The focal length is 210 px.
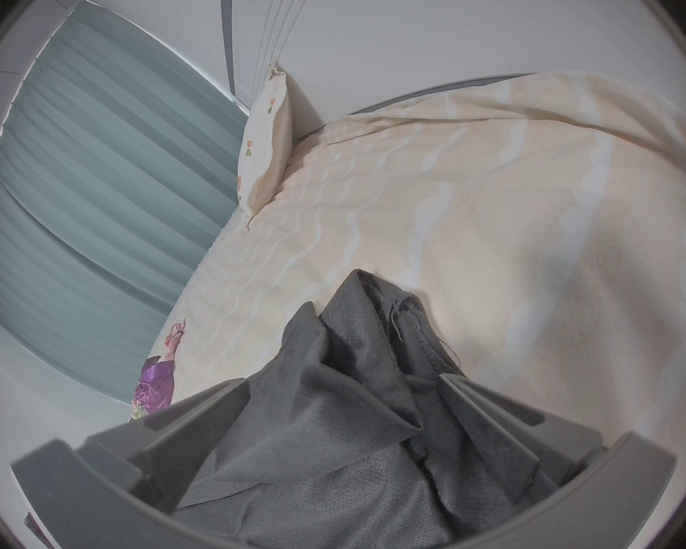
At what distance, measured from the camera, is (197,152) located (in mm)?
1081

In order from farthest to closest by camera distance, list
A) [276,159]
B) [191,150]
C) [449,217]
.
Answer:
[191,150], [276,159], [449,217]

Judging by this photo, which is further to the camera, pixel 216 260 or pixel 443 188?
pixel 216 260

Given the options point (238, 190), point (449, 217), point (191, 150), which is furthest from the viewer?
point (191, 150)

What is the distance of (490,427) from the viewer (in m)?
0.05

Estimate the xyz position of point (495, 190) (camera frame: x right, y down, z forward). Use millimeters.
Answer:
(90, -50, 100)

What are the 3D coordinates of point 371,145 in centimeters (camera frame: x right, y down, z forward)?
(4.8, -21.5, 30.9)

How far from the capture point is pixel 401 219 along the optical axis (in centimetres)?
14.3

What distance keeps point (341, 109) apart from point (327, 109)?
0.06 meters

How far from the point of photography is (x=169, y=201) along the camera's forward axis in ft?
3.64

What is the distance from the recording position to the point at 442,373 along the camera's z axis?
0.09 metres

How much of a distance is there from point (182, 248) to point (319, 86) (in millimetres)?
1482

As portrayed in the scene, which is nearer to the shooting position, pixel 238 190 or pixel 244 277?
pixel 244 277

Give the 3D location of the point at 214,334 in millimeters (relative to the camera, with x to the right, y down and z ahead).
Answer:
(-227, 105, 318)

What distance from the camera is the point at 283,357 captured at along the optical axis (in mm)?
149

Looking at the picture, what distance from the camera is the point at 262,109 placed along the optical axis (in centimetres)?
43.9

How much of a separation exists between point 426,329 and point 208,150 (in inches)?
64.69

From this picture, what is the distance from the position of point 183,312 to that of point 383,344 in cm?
88.3

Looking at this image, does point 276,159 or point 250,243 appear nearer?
point 250,243

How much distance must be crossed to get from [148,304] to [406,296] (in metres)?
2.01

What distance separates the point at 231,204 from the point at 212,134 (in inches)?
20.36

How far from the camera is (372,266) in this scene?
16.5cm

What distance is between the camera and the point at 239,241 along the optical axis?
1.717 feet
